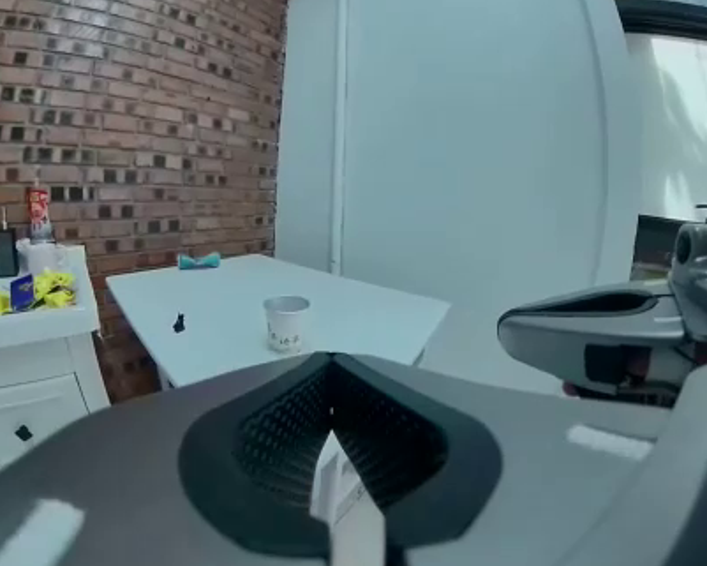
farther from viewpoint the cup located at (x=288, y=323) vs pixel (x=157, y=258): pixel (x=157, y=258)
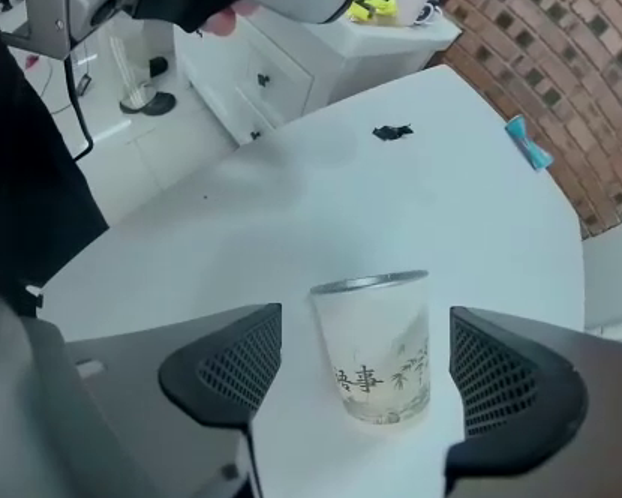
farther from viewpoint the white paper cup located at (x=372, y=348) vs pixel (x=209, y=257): pixel (x=209, y=257)
